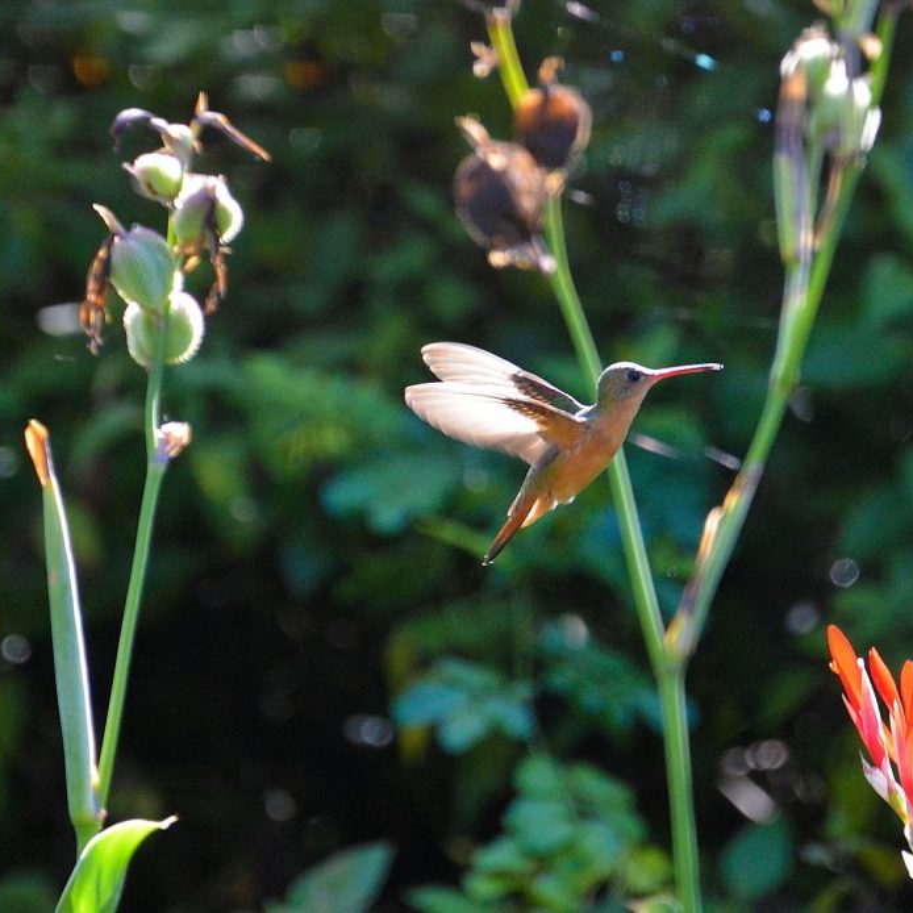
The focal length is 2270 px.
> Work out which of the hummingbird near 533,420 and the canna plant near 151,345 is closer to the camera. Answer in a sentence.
Of the hummingbird near 533,420 and the canna plant near 151,345, nearest the camera position is the canna plant.
